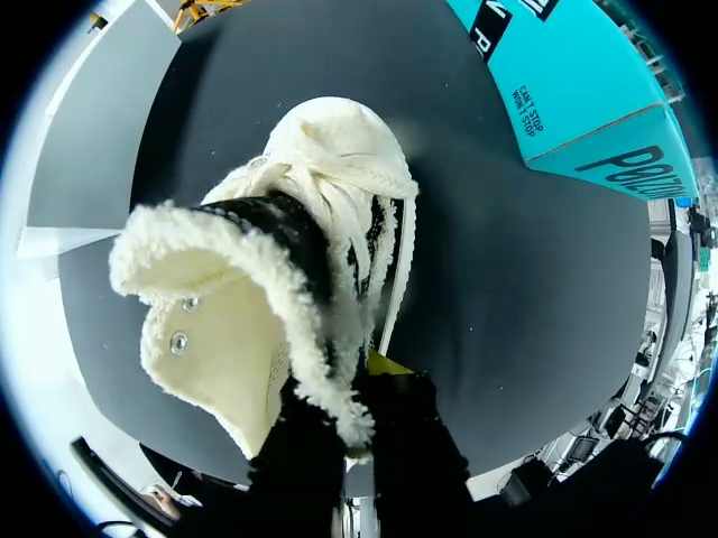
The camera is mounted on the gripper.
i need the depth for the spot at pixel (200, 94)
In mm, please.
150 millimeters.

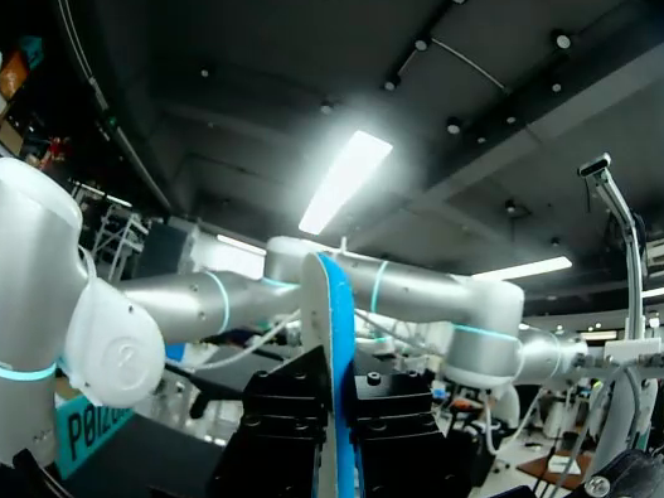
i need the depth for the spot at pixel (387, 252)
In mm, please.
4311 millimeters.

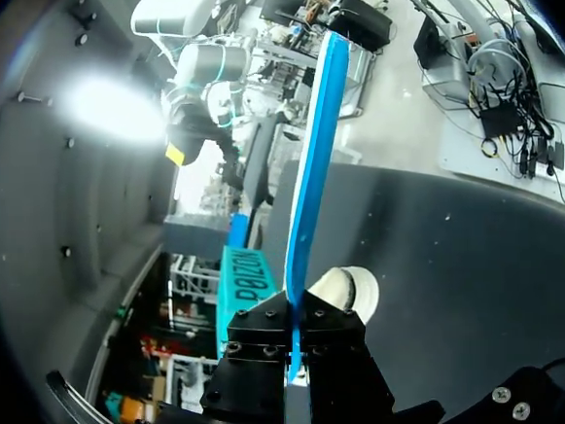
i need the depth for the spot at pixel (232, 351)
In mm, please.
68 millimeters.

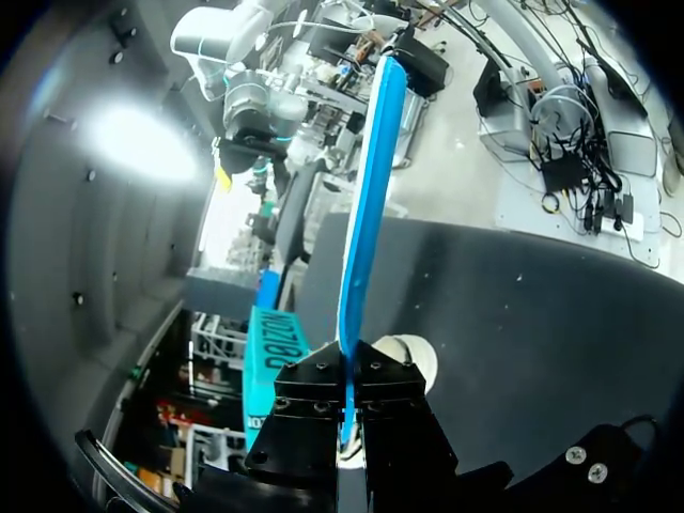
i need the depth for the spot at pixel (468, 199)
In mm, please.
1088 millimeters.

